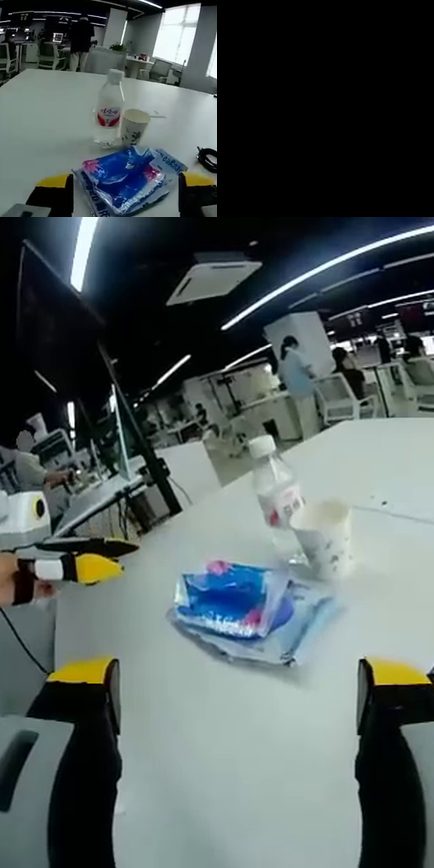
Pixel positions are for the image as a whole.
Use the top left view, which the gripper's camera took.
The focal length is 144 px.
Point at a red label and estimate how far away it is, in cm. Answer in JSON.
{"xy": [108, 110], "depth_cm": 28.0}
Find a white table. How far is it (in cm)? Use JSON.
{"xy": [5, 134], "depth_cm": 26.3}
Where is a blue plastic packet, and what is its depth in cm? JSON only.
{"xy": [121, 181], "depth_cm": 20.5}
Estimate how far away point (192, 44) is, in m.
2.934
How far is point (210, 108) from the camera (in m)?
0.891
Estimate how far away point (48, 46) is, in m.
2.194
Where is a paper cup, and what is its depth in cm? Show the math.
Location: (136, 127)
Edge pixels: (121, 126), (145, 129)
Apparent size = √((145 - 121)² + (129 - 126)²) = 24 px
Real size ≈ 5.4 cm
Depth = focal length · real size / apparent size = 144 · 5.4 / 24 = 32.4 cm
